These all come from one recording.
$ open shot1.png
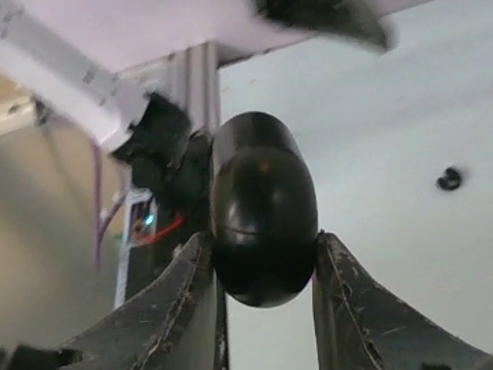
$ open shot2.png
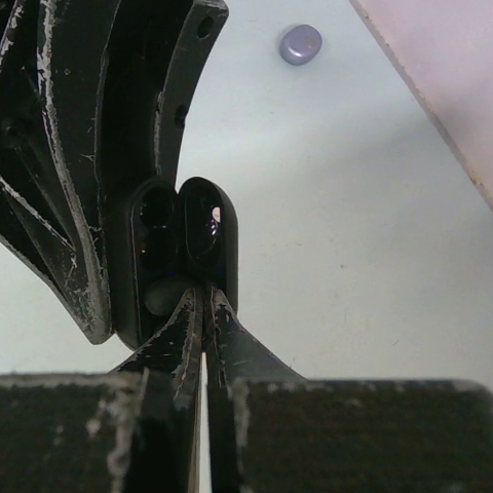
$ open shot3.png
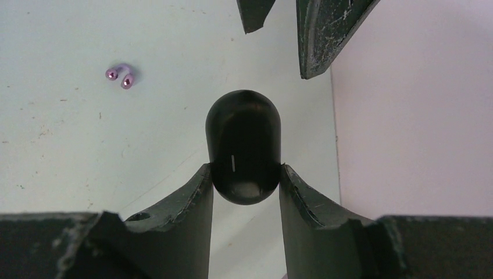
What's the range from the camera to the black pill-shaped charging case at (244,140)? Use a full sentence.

From where the picture was taken, the black pill-shaped charging case at (244,140) is about 12.4 centimetres away.

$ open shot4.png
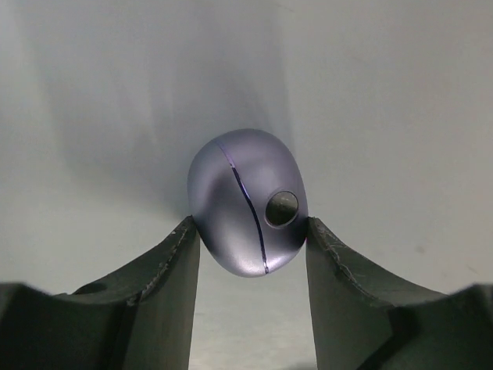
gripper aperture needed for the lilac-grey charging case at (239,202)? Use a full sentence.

The real-world width of the lilac-grey charging case at (239,202) is close to 4.4 centimetres.

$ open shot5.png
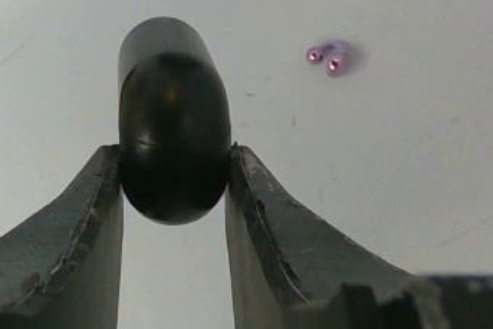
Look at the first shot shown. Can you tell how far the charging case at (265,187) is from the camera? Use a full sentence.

The camera sees the charging case at (265,187) at a depth of 12.6 centimetres.

